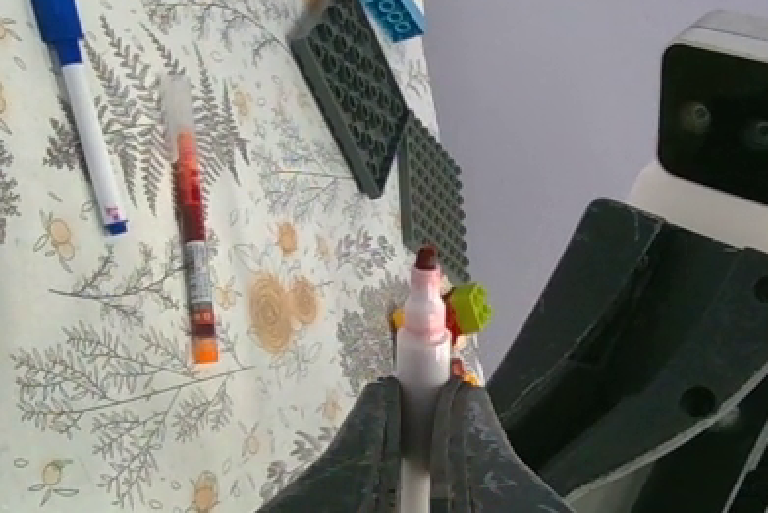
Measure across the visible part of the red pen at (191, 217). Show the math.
True size ≈ 14.3 cm
Opposite edges: (176, 75), (207, 362)
Apparent size = √((207 − 176)² + (362 − 75)²) = 289 px
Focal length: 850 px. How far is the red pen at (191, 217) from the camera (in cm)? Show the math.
Distance = focal length × true size / apparent size = 850 × 14.3 / 289 = 42.1 cm
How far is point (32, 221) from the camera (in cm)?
31.8
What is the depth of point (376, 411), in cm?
12.1
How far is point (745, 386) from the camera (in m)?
0.184
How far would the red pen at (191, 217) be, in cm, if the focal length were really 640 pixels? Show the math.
Distance = focal length × true size / apparent size = 640 × 14.3 / 289 = 31.7 cm
